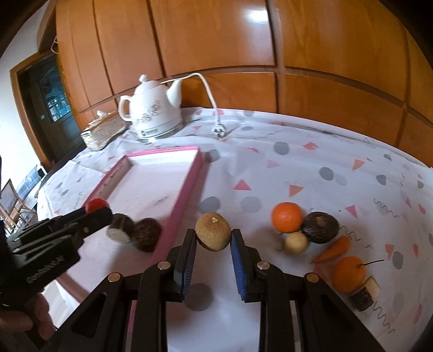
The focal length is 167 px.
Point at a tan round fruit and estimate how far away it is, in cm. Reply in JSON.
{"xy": [213, 235], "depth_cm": 10.6}
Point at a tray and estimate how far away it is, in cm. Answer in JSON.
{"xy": [189, 183], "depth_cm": 24.2}
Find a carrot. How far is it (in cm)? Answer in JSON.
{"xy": [331, 251], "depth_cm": 14.1}
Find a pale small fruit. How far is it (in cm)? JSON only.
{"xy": [295, 242], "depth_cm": 15.1}
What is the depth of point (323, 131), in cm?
33.3
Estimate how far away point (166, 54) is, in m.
0.401
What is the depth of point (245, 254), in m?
0.088
